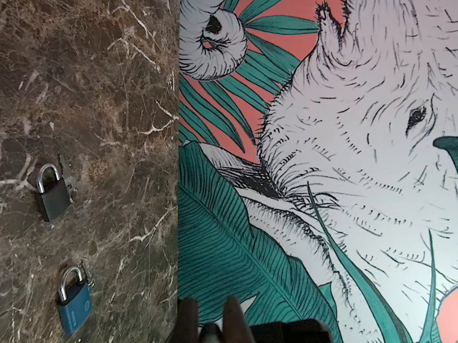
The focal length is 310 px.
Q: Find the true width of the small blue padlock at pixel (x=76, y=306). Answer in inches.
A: about 1.4 in
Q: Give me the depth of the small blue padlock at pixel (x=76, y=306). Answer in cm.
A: about 33.3 cm
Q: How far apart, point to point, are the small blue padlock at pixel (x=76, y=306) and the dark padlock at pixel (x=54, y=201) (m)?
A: about 0.116 m
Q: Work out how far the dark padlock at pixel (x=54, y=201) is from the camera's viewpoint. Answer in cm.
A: about 30.3 cm
